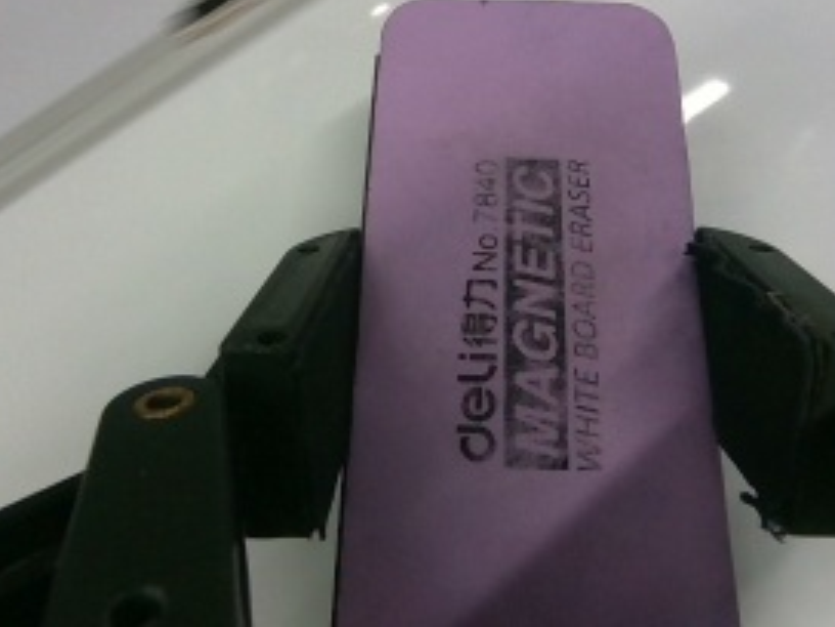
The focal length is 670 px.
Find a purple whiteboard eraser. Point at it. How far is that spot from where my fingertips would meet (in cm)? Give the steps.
Where the fingertips would meet: at (520, 303), depth ≈ 11.4 cm
Purple whiteboard eraser: at (532, 505), depth ≈ 7.8 cm
Forward = object depth − fingertip depth = 7.8 − 11.4 = -3.6 cm
Right of the fingertips ≈ -0.2 cm
Down from the fingertips ≈ 2.1 cm
Straight-line distance = √(forward² + right² + down²) = √((-3.6)² + (-0.2)² + 2.1²) = 4.2 cm
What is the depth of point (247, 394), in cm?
6.9
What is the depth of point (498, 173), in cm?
9.4
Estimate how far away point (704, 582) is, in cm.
7.5
